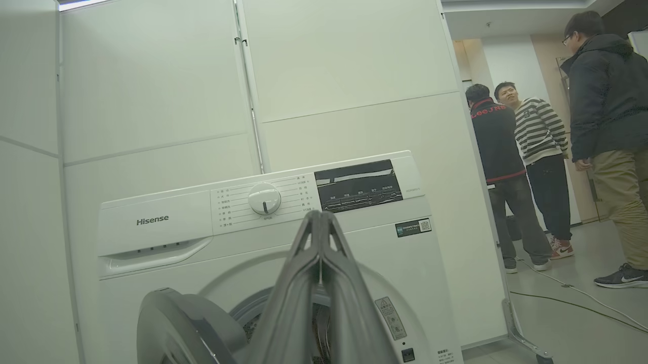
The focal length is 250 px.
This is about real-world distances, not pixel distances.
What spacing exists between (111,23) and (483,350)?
223.7cm

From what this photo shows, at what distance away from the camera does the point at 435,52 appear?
3.601ft

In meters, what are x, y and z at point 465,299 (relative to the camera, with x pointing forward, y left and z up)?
(1.026, -0.590, -0.442)

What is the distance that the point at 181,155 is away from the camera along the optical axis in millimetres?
1028

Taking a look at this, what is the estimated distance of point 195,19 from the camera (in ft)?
3.534

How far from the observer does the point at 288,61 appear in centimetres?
107.1

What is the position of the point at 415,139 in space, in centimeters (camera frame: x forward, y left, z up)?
(106.2, -38.9, 24.1)

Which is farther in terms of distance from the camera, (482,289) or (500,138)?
(500,138)

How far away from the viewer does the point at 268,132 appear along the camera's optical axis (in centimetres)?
102.8

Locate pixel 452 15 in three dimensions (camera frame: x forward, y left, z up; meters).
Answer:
(2.599, -1.381, 1.963)

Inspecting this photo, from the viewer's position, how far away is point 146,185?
100.8cm

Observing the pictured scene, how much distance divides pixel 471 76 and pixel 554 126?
152.4 cm

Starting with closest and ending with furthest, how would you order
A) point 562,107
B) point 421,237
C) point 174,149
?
1. point 421,237
2. point 174,149
3. point 562,107

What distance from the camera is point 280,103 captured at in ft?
3.463

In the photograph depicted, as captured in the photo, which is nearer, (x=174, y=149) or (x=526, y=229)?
(x=174, y=149)

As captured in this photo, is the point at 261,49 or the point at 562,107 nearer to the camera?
the point at 261,49

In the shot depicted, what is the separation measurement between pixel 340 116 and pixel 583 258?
2.233 m

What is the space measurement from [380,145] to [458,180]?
37.2cm

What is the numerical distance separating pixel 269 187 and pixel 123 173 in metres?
0.964

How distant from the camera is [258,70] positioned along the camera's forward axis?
1066mm

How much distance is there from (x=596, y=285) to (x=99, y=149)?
2697 millimetres

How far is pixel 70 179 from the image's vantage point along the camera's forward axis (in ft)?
3.248

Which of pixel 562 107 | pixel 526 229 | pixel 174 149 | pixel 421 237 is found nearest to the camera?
pixel 421 237
